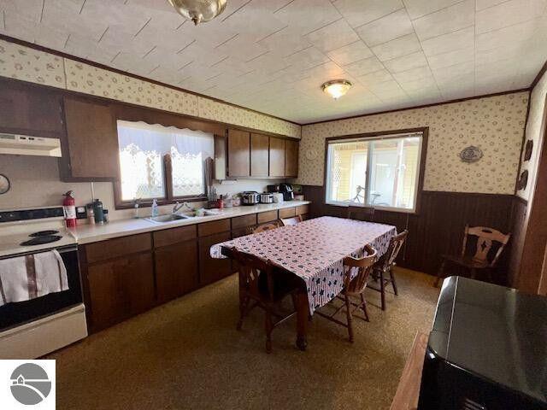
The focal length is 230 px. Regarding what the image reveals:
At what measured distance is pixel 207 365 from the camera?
170 centimetres

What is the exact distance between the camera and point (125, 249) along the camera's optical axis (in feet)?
6.79

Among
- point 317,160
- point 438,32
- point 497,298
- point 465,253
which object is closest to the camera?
point 497,298

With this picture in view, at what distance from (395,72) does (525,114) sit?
1689 mm

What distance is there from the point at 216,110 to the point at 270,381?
301 cm

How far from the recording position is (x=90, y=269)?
188 cm

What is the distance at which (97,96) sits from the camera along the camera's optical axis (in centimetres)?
212

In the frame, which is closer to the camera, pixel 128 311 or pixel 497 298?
pixel 497 298

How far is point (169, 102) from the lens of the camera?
263 centimetres

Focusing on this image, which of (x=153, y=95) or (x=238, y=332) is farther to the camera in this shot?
(x=153, y=95)

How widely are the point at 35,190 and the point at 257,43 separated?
87.5 inches

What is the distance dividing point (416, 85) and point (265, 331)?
2.95m

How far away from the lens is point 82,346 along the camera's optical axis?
1859 mm

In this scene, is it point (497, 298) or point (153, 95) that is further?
point (153, 95)

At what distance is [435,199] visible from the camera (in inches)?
125

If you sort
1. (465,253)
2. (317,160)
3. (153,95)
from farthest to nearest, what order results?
(317,160), (465,253), (153,95)

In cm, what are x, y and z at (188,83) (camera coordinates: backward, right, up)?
(-252, -93, 133)

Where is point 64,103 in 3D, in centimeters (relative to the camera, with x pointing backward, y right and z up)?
(-195, -177, 86)

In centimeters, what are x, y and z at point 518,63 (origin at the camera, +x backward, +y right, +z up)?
(-197, 210, 121)

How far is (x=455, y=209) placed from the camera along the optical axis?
3041 mm

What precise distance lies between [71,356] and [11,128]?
1776 millimetres

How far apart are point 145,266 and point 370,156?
347cm

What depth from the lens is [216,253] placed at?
2033 millimetres
